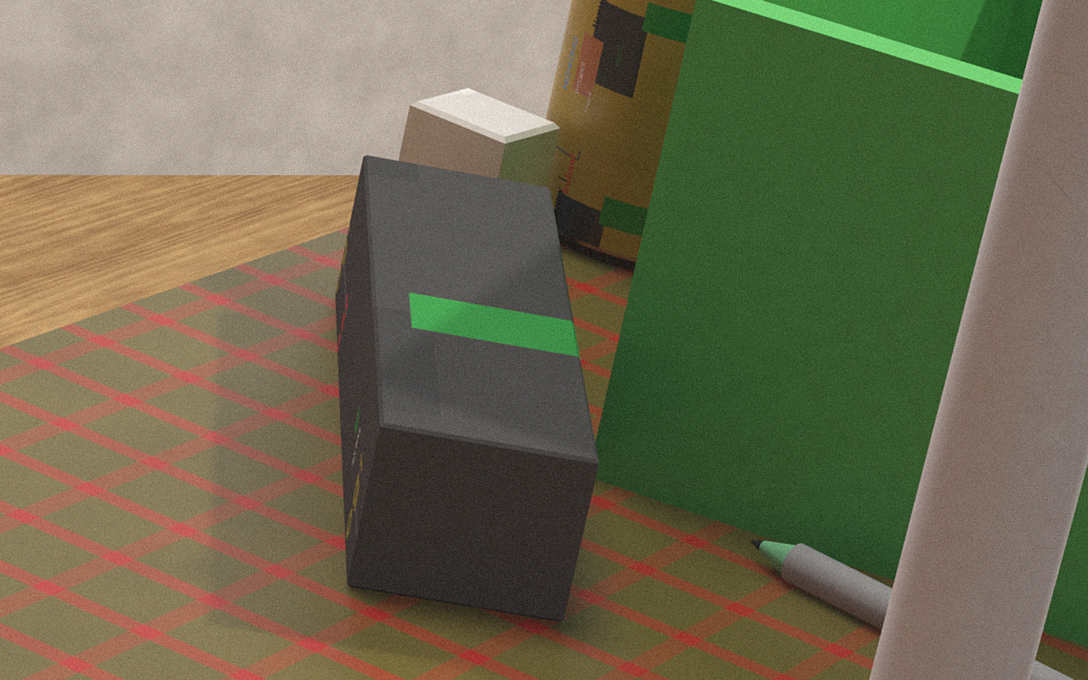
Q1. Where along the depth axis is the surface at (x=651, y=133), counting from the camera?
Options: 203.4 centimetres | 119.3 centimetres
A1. 119.3 centimetres

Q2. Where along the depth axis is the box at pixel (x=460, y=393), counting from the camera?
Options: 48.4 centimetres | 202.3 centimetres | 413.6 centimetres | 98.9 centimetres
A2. 98.9 centimetres

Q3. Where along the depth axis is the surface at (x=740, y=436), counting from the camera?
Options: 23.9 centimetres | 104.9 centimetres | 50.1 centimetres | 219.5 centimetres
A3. 104.9 centimetres

